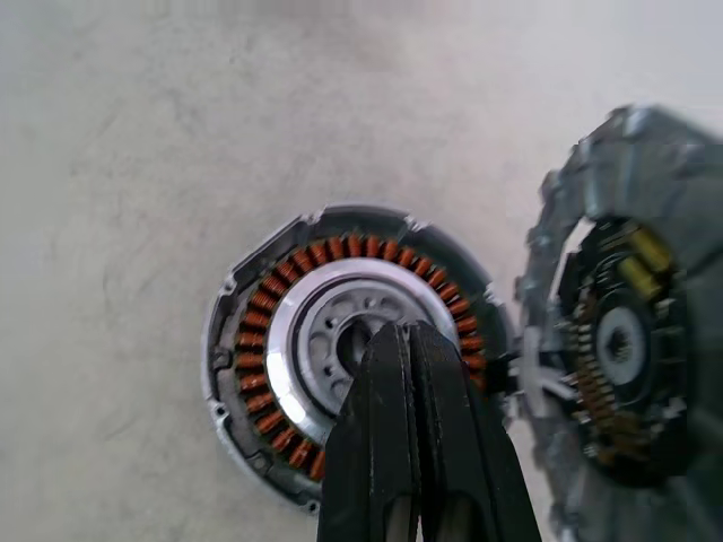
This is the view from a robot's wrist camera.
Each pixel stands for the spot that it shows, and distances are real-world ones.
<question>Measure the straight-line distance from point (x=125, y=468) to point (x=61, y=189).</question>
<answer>Best guess: 3.5 inches.</answer>
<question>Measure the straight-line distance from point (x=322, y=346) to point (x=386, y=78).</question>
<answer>Best guess: 5.4 inches.</answer>
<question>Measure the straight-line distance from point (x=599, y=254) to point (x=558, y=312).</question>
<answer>Best guess: 0.8 inches.</answer>
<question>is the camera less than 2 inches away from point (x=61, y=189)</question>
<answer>no</answer>
